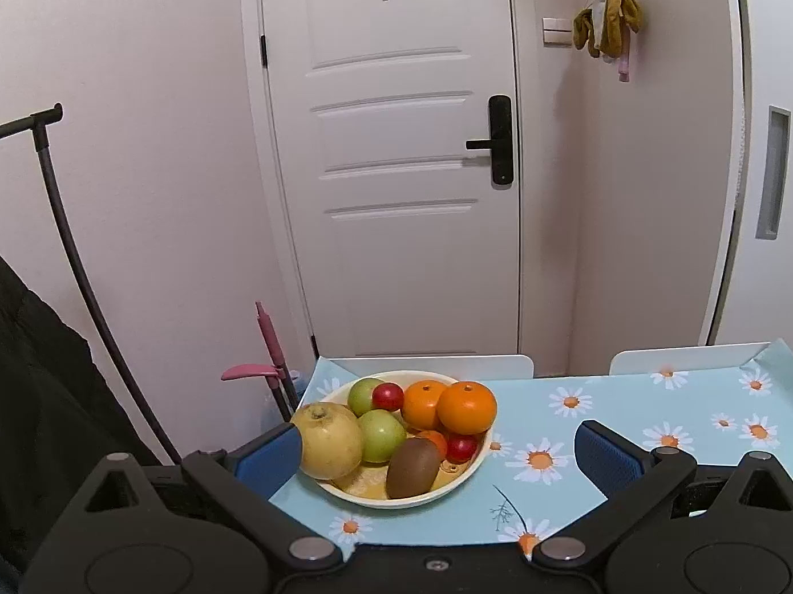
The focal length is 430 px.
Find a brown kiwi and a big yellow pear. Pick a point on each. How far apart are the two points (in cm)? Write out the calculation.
Brown kiwi: at (412, 468), depth ≈ 37.3 cm
Big yellow pear: at (328, 439), depth ≈ 35.0 cm
Difference in the image plane ≈ 7.8 cm
Depth difference = 37.3 - 35.0 = 2.3 cm
Total distance = √(difference in the image plane² + depth difference²) = √(7.8² + 2.3²) = 8.1 cm
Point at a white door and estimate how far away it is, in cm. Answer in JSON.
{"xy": [398, 163], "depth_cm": 125.6}
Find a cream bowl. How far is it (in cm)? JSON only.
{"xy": [451, 483], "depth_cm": 36.7}
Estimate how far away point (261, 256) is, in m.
1.303
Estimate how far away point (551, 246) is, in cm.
136.2
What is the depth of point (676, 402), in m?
0.478
